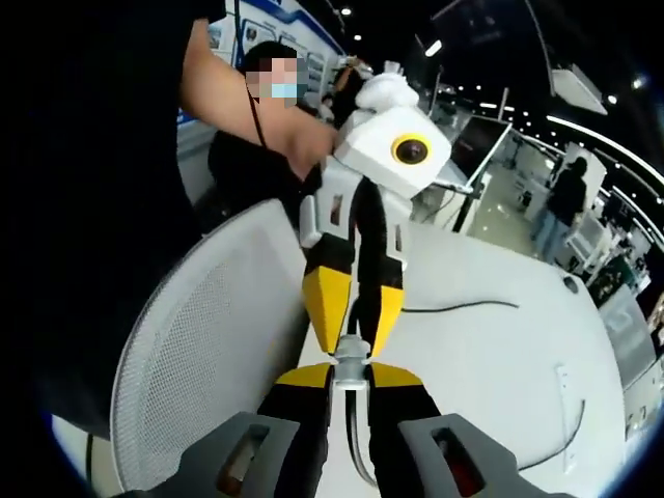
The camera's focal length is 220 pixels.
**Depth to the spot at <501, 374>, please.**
29 cm

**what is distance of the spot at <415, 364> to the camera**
30 cm

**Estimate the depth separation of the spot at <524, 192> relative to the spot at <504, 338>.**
265 cm

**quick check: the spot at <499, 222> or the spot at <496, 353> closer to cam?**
the spot at <496, 353>

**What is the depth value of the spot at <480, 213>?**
265 cm

